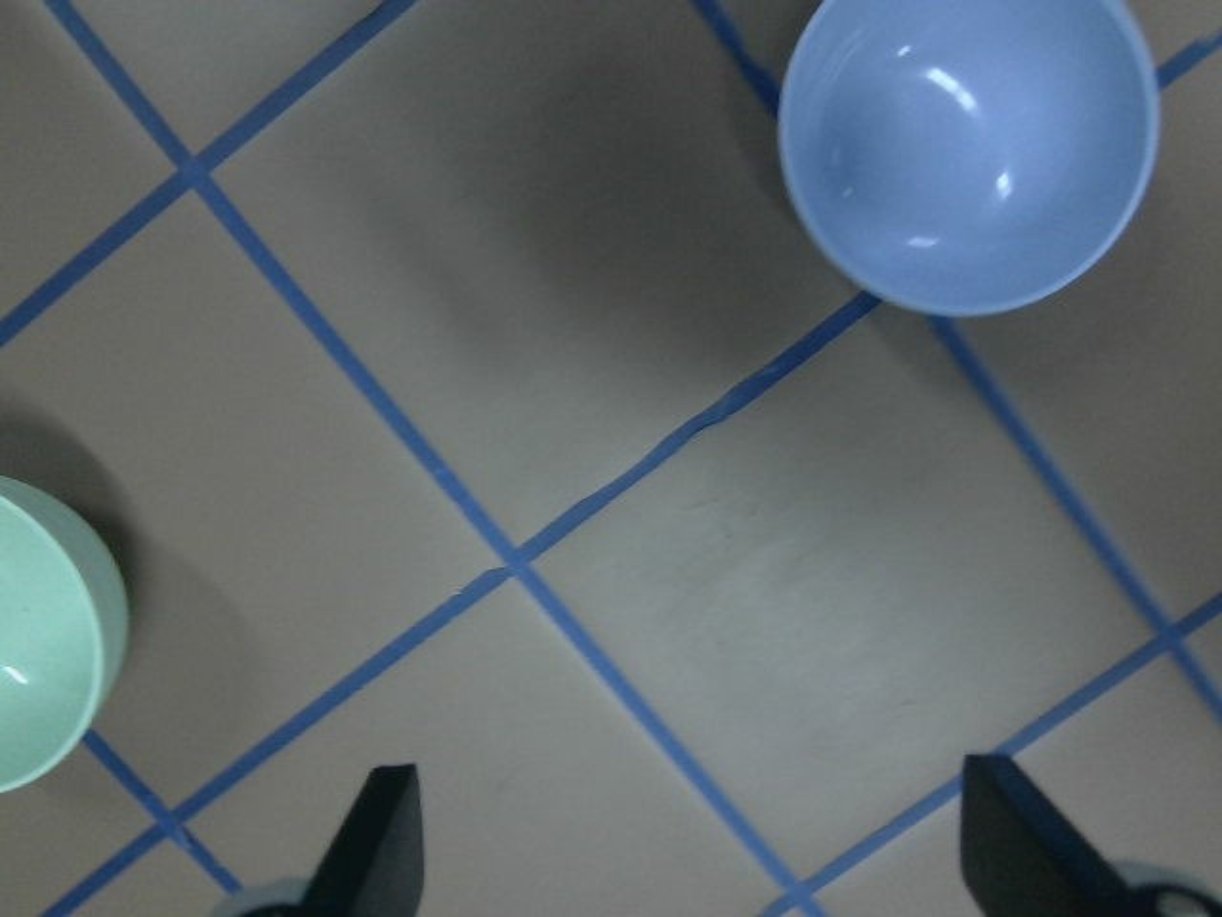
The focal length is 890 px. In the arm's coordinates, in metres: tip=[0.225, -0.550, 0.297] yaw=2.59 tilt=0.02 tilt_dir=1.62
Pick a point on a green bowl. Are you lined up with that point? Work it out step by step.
Green bowl: at (62, 583)
Going straight down, the gripper lands at: (638, 500)
Gap right in the picture: about -0.291 m
Gap up in the picture: about -0.035 m
Picture right, in the arm's axes = (cos(yaw), sin(yaw)) = (cos(2.59), sin(2.59)) = (-0.852, 0.524)
Picture up, in the arm's axes = (-sin(yaw), cos(yaw)) = (-0.524, -0.852)
Move = gap right * picture right + gap up * picture up = -0.291 * (-0.852, 0.524) + (-0.035) * (-0.524, -0.852) = (0.266, -0.123) m
New position = tip + move = (0.225, -0.550) + (0.266, -0.123) = (0.491, -0.673) m
Distance to move = sqrt(0.266^2 + (-0.123)^2) = 0.293 m
Lined up (within 0.02 m)? 0.293 >= 0.02, so no
